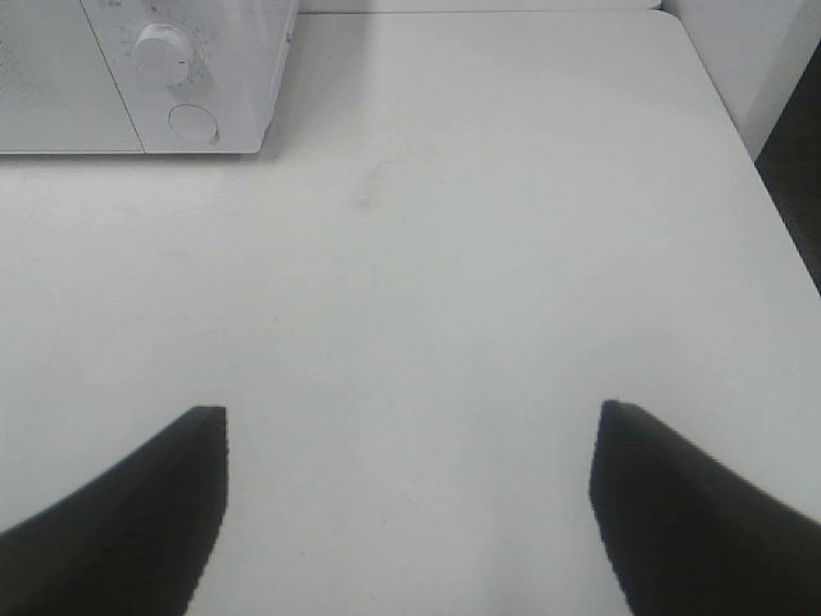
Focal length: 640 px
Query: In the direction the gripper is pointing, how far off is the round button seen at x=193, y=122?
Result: Depth-wise, along the approach, the round button seen at x=193, y=122 lies in front of the fingers by 37.8 cm.
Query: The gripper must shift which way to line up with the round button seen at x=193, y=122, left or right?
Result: Relative to the end effector, the round button seen at x=193, y=122 falls on the left.
